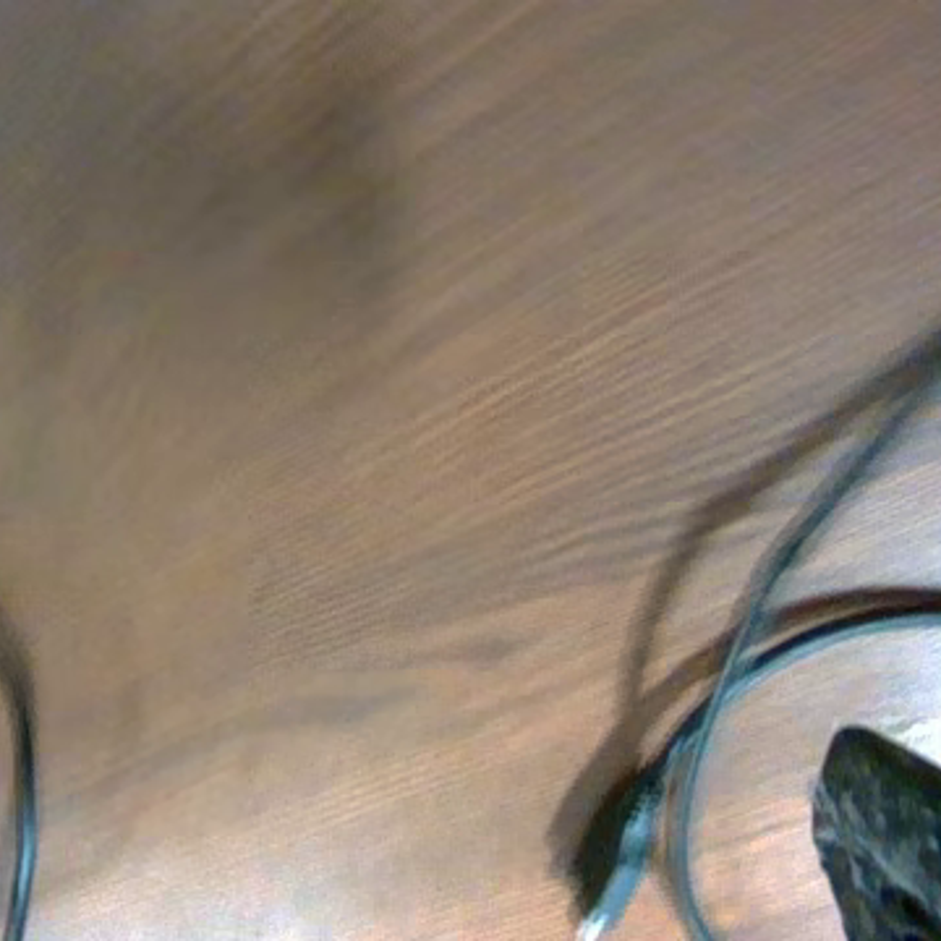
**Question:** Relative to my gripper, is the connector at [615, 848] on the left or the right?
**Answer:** right

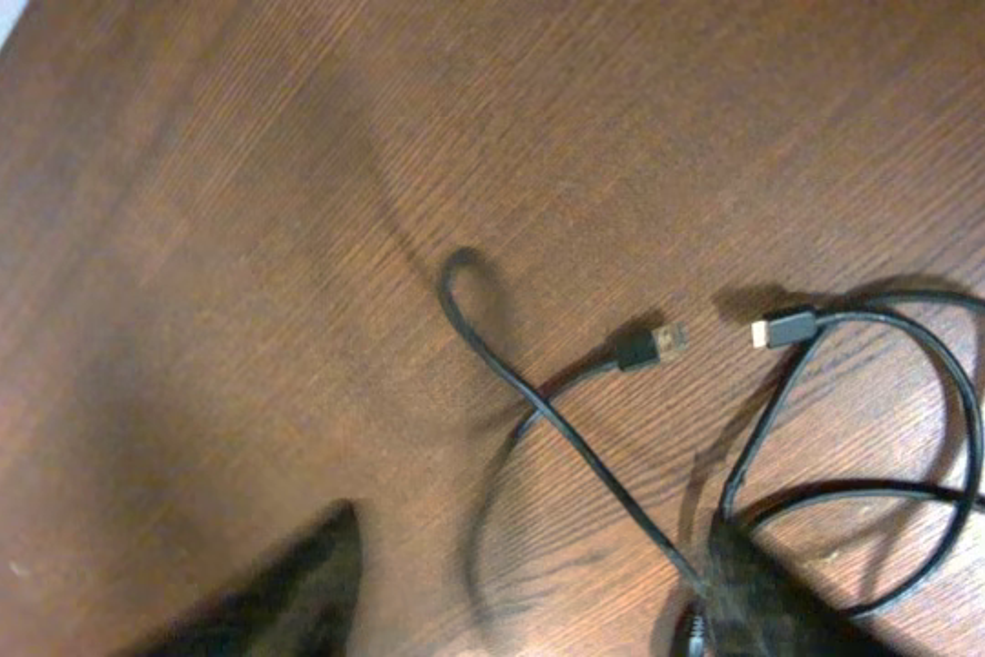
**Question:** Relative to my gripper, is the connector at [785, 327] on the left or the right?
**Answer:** right

